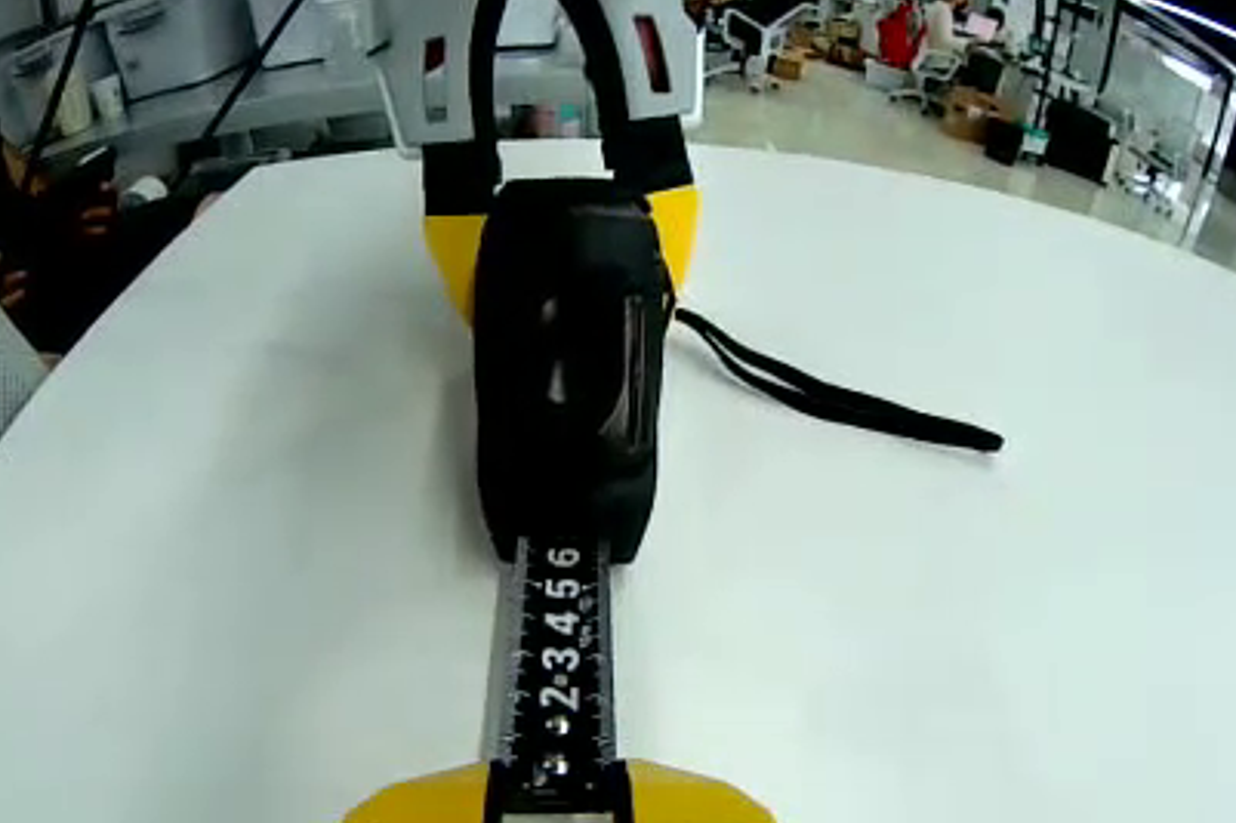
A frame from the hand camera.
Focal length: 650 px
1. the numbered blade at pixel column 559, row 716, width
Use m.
Around 0.023 m
